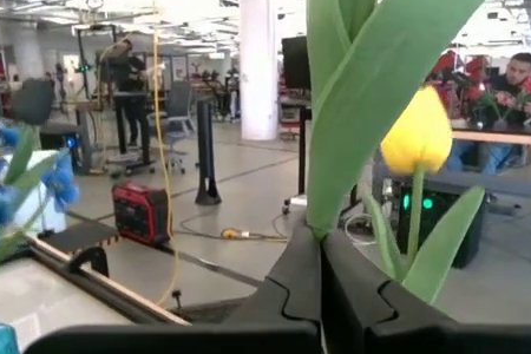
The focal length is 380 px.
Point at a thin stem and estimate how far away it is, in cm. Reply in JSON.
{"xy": [420, 169], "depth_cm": 20.1}
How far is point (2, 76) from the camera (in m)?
4.77
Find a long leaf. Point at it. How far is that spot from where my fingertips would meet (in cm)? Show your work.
Where the fingertips would meet: at (319, 246), depth ≈ 10.9 cm
Long leaf: at (431, 2), depth ≈ 8.3 cm
Ahead = object depth - fingertip depth = 8.3 - 10.9 = -2.6 cm
Right of the fingertips ≈ 2.2 cm
Down from the fingertips ≈ -5.8 cm
Distance = √(ahead² + right² + down²) = √((-2.6)² + 2.2² + (-5.8)²) = 6.7 cm
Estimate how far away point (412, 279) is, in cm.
17.9
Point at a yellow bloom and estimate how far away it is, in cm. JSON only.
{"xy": [417, 143], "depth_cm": 19.6}
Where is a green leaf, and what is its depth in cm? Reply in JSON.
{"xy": [431, 267], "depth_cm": 17.8}
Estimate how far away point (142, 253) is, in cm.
275.4
